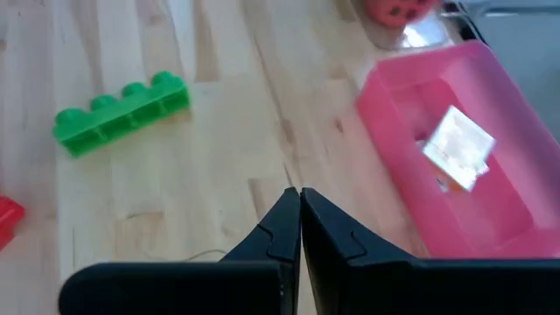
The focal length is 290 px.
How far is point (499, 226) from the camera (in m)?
0.35
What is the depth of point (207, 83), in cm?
34.1
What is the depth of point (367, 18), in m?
0.44
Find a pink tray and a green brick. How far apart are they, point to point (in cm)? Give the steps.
Pink tray: at (496, 221), depth ~ 35.2 cm
Green brick: at (84, 130), depth ~ 26.0 cm
Difference across the image ~ 46.3 cm
Depth difference = 35.2 - 26.0 = 9.2 cm
Straight-line distance = sqrt(difference across the image**2 + depth difference**2) = sqrt(46.3**2 + 9.2**2) = 47.2 cm
